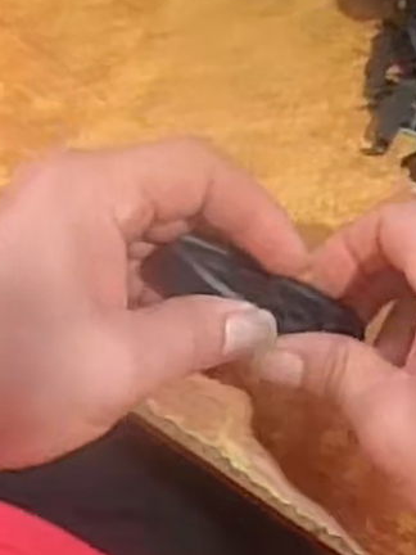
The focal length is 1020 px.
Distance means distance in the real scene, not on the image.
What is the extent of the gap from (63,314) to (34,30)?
0.165m

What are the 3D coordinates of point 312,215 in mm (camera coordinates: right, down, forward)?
(40, -23, 392)

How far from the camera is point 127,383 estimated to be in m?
0.280

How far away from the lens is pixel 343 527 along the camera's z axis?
364 mm

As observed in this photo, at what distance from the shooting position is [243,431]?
14.50 inches

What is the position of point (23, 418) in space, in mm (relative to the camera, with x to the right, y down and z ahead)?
(-49, 37, 269)

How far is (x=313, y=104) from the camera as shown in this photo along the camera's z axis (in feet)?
1.333

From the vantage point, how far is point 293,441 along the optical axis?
0.365 metres

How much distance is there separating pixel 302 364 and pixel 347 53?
15.0cm

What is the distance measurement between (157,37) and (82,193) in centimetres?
14.2

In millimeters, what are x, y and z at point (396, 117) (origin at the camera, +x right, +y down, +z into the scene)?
(73, -61, 402)

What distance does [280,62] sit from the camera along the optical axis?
40.9cm

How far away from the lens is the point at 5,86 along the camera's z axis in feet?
1.279

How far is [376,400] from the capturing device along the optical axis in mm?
291

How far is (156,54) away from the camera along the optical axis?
1.321 ft

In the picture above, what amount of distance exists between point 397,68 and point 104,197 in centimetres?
16.9

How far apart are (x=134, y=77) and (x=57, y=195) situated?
13.2cm

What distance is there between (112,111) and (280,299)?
0.367 ft
